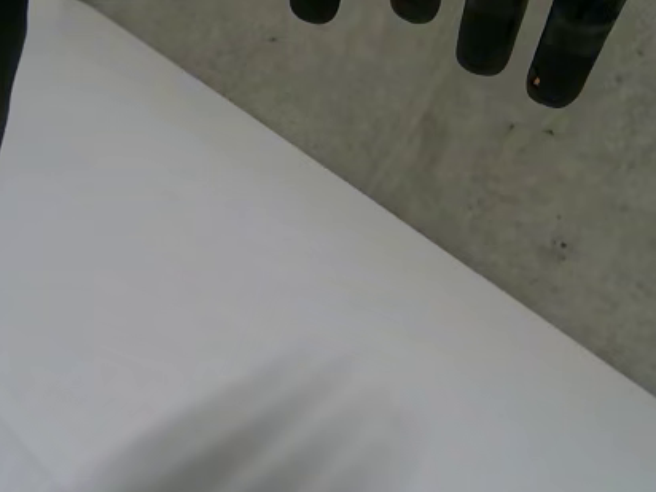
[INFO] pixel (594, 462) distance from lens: 47 cm.
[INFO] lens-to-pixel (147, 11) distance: 86 cm.
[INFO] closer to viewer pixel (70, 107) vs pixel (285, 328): Pixel (285, 328).
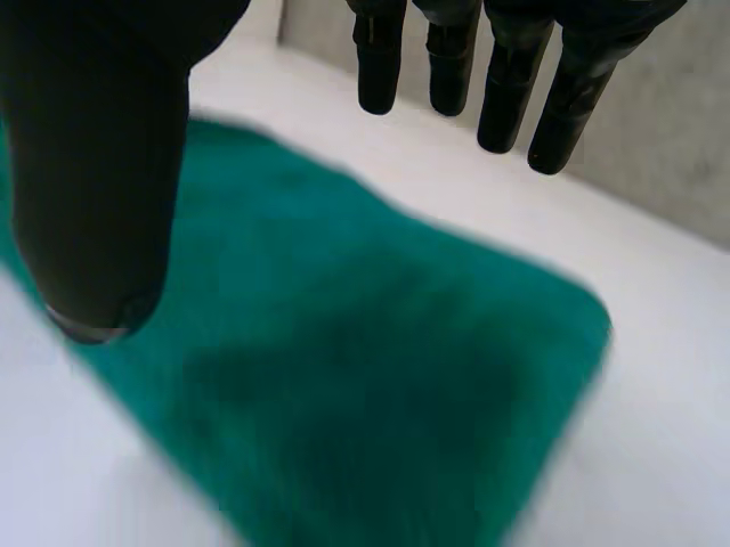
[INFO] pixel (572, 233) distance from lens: 43 cm.
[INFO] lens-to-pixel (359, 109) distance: 61 cm.
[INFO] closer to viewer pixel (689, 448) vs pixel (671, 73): Pixel (689, 448).
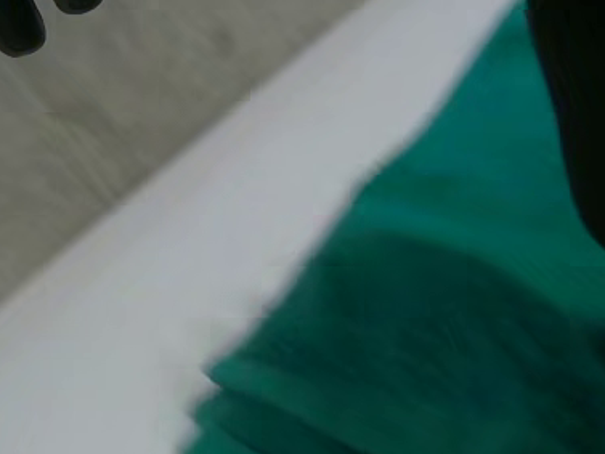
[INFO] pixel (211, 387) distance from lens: 27 cm.
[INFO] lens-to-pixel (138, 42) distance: 65 cm.
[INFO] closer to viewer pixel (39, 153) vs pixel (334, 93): Pixel (334, 93).
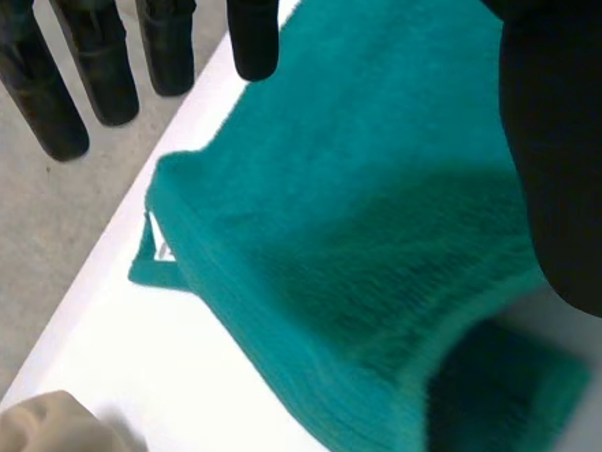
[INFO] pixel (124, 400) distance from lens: 34 cm.
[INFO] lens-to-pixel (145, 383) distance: 33 cm.
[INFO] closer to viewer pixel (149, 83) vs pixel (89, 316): Pixel (89, 316).
